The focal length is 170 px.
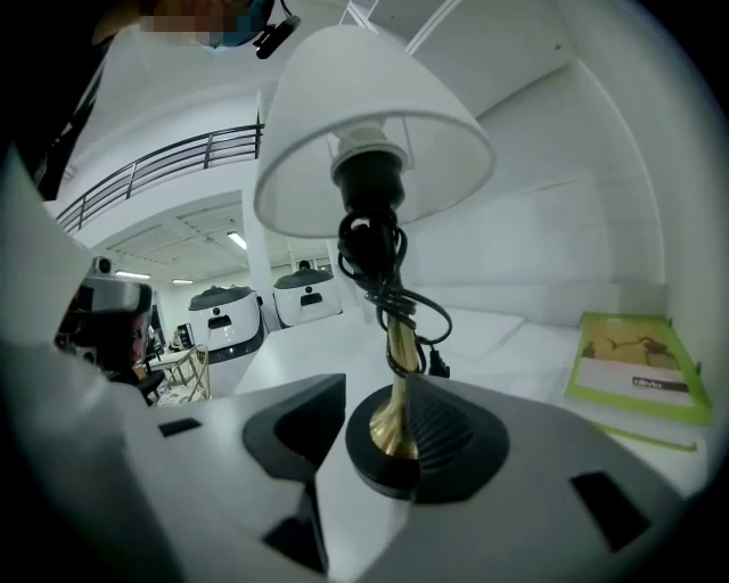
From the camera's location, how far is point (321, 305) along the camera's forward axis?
4.229ft

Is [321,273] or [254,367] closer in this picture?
[254,367]

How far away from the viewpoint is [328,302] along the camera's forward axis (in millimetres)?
1317

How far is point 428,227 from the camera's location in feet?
1.740

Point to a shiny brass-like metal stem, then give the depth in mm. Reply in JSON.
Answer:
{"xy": [396, 383], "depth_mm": 129}

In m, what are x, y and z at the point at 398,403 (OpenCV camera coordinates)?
(0.026, 0.097, 0.128)

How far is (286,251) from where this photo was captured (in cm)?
360.3

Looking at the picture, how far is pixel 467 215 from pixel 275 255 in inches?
154.88

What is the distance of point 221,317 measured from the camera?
94.6 centimetres

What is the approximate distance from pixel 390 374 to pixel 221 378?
1313mm

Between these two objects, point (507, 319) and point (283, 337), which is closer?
point (507, 319)

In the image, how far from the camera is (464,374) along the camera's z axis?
203 millimetres

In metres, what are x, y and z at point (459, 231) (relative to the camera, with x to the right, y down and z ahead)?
(0.257, -0.160, 0.431)

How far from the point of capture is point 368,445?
11.8 cm

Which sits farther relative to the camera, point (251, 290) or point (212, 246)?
point (212, 246)

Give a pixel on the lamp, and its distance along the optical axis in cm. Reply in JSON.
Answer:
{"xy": [379, 263], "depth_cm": 10.9}

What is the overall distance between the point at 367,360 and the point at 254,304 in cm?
120.9

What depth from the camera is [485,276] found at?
38.7 centimetres

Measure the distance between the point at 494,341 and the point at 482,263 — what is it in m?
0.221
